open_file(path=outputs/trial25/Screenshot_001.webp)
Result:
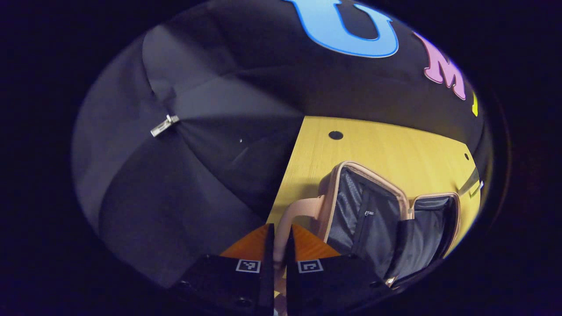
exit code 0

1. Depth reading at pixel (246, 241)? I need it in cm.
Approx. 8.7 cm.
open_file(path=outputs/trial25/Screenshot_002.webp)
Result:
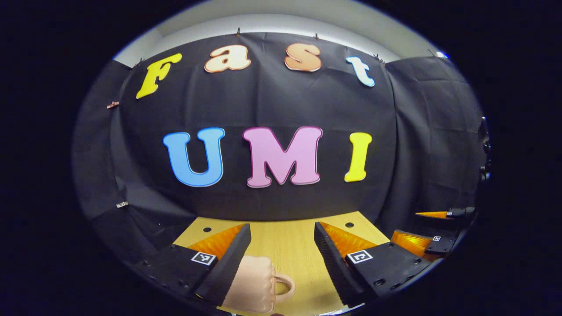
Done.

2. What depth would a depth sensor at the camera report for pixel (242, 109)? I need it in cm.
Approx. 46.2 cm.
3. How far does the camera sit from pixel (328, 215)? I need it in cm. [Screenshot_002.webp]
Approx. 61.5 cm.
